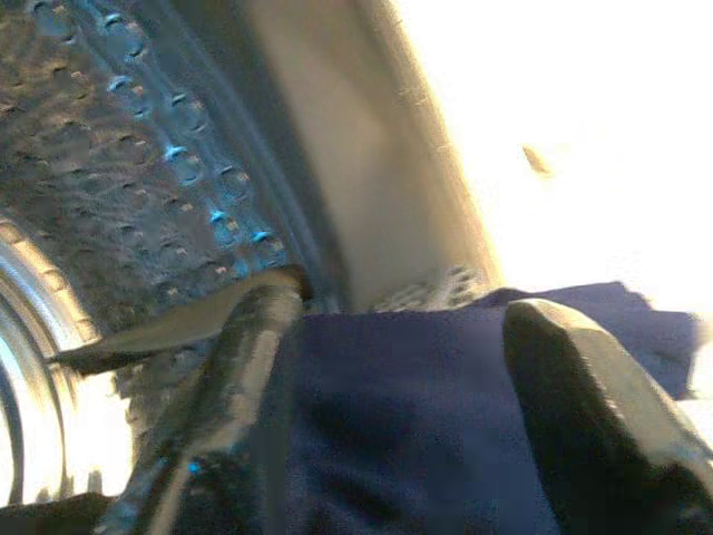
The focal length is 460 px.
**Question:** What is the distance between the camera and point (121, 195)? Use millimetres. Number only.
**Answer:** 410

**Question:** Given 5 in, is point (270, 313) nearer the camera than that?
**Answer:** yes

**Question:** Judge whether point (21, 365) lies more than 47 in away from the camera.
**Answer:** no

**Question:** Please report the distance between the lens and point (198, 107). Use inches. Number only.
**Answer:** 12.4

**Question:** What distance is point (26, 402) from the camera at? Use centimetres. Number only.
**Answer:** 48.4

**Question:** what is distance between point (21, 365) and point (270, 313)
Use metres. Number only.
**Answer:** 0.543

